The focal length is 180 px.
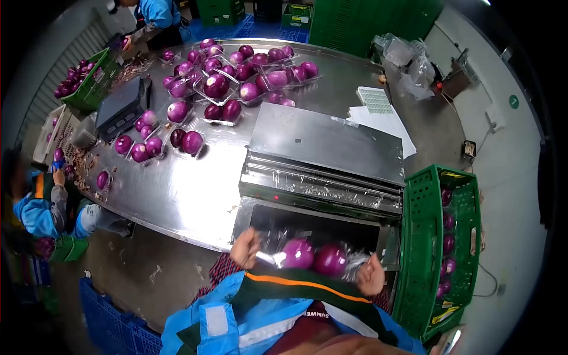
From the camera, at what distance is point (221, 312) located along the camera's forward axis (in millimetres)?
176

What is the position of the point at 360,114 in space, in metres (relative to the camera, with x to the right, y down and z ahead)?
(0.406, -0.316, 0.737)

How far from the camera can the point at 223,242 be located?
0.59 m

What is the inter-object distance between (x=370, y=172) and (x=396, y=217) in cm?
17.0

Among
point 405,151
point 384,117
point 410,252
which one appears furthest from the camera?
point 384,117

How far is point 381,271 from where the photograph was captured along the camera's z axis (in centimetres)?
34.7

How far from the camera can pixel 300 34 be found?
6.883 ft

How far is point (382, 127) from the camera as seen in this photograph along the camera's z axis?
2.312ft

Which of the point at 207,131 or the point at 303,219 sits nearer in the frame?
the point at 303,219

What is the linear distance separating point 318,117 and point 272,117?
0.14m

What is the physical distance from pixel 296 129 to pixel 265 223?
281 mm

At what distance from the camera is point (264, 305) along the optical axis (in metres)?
0.23

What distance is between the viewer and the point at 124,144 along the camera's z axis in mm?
670

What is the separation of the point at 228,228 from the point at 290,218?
23.6cm

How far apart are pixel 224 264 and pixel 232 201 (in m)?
0.30

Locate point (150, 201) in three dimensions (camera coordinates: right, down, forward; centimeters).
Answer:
(-53.0, 8.1, 65.3)

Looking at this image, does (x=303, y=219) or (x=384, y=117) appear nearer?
(x=303, y=219)

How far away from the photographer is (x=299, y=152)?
1.624ft

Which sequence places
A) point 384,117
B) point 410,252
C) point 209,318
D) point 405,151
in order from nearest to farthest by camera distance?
point 209,318, point 410,252, point 405,151, point 384,117

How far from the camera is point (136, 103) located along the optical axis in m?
0.67

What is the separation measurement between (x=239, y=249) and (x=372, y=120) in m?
0.77

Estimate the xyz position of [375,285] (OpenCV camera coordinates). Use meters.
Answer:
(0.243, 0.244, 0.331)

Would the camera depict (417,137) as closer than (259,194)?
No
